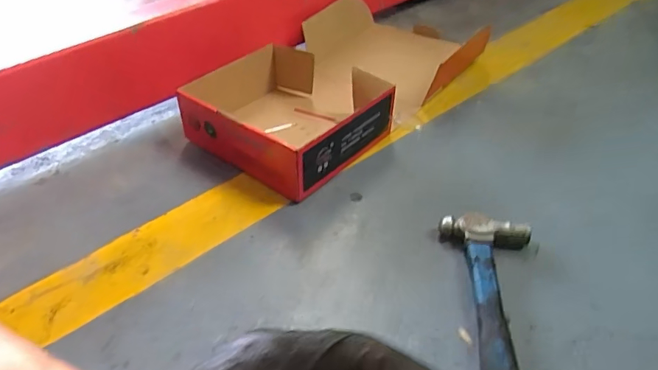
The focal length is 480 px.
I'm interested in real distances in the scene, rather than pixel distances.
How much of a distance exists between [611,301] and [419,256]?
0.661 ft

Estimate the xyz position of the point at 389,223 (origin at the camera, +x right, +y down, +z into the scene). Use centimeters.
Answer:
(7.8, 5.3, 66.0)

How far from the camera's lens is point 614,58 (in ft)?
3.08

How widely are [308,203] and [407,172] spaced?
16.3 cm

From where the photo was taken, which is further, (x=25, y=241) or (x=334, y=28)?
(x=334, y=28)

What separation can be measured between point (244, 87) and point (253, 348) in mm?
720

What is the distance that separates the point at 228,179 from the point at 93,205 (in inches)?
7.86

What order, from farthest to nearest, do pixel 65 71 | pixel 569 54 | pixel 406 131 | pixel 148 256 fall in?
pixel 569 54 > pixel 406 131 > pixel 65 71 > pixel 148 256

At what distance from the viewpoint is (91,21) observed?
1.54m

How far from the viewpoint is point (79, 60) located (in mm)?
677

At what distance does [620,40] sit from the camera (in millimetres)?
983

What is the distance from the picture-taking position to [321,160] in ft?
2.21

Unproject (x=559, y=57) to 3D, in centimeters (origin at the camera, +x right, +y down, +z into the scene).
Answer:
(42.4, -23.7, 96.5)

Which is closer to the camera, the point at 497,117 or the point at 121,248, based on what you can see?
the point at 121,248

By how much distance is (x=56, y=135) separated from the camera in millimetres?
701

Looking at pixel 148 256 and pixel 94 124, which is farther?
pixel 94 124

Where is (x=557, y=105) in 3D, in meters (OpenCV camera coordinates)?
(0.371, -0.130, 0.850)

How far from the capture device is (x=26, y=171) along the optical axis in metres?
0.74

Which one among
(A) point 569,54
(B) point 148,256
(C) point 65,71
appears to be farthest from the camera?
(A) point 569,54

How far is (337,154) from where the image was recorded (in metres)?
0.69

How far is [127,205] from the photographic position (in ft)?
2.16

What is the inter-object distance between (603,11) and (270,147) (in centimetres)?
91.7

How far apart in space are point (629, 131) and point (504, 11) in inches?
20.62
